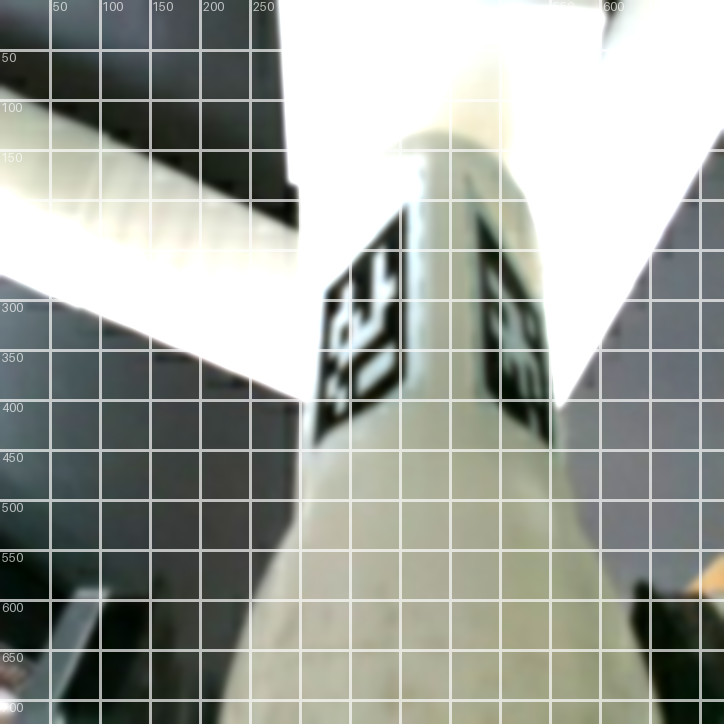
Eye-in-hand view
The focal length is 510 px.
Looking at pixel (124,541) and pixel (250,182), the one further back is pixel (124,541).
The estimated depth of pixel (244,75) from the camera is 172 mm.
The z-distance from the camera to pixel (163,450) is 274 mm.
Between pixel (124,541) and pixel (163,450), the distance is 75 mm.
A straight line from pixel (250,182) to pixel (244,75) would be 25 mm long.
